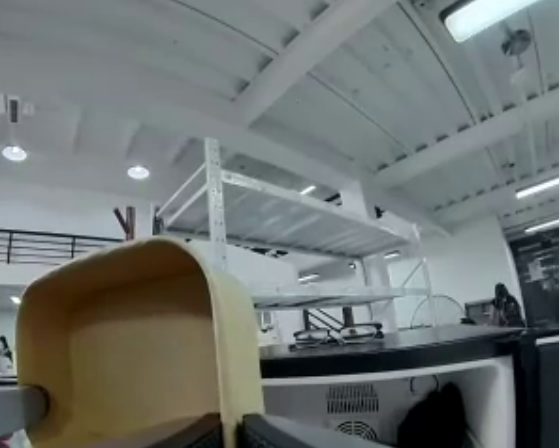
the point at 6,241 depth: 4.4m
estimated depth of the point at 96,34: 1.3m
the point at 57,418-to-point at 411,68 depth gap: 1.8m
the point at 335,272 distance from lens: 5.2m
